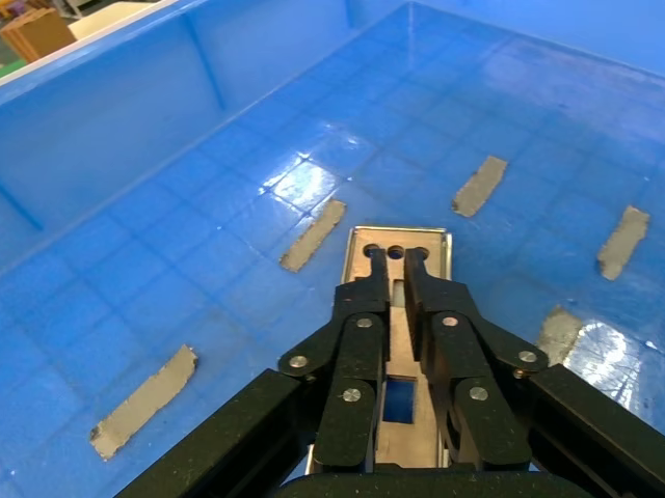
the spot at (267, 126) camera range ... 11.3 in
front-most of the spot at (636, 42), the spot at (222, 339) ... the spot at (222, 339)
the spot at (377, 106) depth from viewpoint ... 11.3 in
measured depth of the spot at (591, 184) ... 8.9 in
